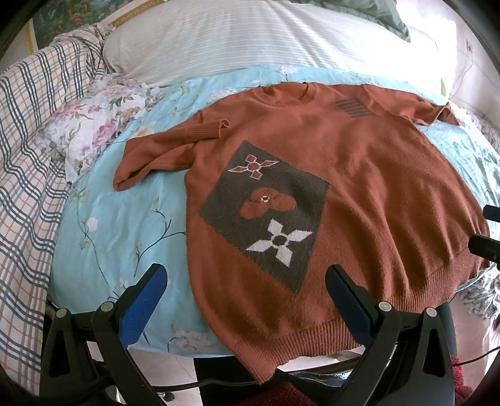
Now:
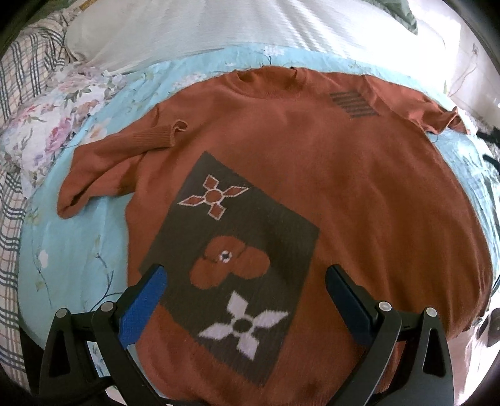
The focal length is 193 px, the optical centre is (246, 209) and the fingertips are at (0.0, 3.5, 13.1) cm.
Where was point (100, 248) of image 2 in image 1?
[159, 205]
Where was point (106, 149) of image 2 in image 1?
[164, 137]
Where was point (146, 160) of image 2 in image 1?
[199, 145]
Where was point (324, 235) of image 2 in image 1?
[333, 187]
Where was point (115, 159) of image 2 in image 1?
[170, 146]
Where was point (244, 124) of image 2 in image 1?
[270, 123]
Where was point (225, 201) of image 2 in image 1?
[262, 169]
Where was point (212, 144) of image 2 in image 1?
[249, 136]
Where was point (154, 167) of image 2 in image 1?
[206, 149]
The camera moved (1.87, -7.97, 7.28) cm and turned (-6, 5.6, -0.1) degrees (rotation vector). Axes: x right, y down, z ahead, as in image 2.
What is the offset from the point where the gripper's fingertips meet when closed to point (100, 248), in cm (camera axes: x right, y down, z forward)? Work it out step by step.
Match in image 1: (159, 205)
Lens distortion: too large to triangulate
Depth: about 17.7 cm
Right of the camera: about -17.2 cm
Down from the camera: about 4.6 cm
From the fingertips = (right, down, depth) - fingertips = (-17.2, 4.6, 17.7) - (0.0, 3.5, 13.1) = (-17.2, 1.1, 4.6) cm
Between the fingers? no
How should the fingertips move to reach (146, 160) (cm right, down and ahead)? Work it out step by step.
Match in image 1: (199, 145)
Lens distortion: large, but it mostly cancels out here
With the camera's turn undone = (199, 145) rotated by (6, -5.6, 0.1) degrees = (176, 119)
Shift in y = 119 - 160 = -41 px
Pixels from centre = 119 - 209 = -90 px
Depth = (focal length * move down - pixels from centre * move ahead) / shift = (193 * (-7.97) - (-90) * 7.28) / (-41) = (-1538.21 - (-655.2)) / (-41) = -883.01 / (-41) = 21.5 cm
Right of the camera: about -12.6 cm
Down from the camera: about -6.3 cm
From the fingertips = (right, down, depth) - fingertips = (-12.6, -6.3, 21.5) - (0.0, 3.5, 13.1) = (-12.6, -9.8, 8.4) cm
Between the fingers? no
